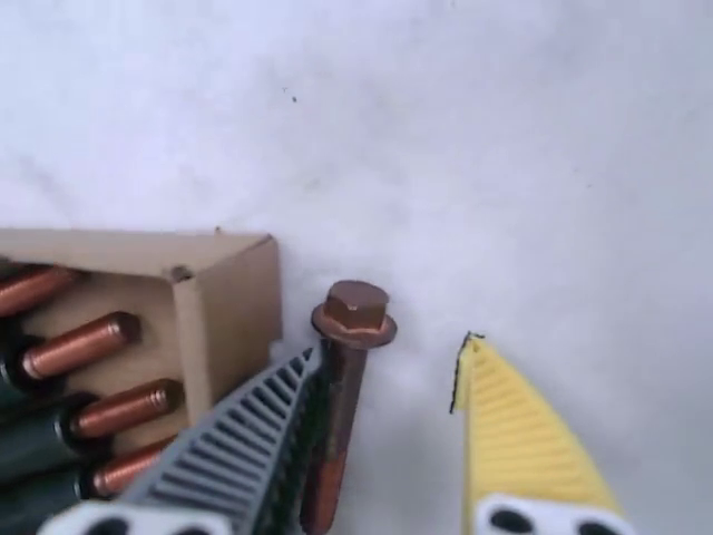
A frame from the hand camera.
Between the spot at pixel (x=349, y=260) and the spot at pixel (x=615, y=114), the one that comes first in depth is the spot at pixel (x=615, y=114).
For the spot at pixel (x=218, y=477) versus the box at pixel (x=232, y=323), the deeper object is the box at pixel (x=232, y=323).
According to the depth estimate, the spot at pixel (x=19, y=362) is 13.7 centimeters from the camera.
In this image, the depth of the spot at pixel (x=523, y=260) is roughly 12.7 centimeters.
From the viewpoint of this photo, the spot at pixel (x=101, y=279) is 13.9 centimeters away.
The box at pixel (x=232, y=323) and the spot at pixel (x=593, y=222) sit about 8.8 centimeters from each other.
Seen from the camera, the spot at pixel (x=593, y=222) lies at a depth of 12.1 centimeters.
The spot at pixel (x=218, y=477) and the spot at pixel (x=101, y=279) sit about 7.8 centimeters from each other.
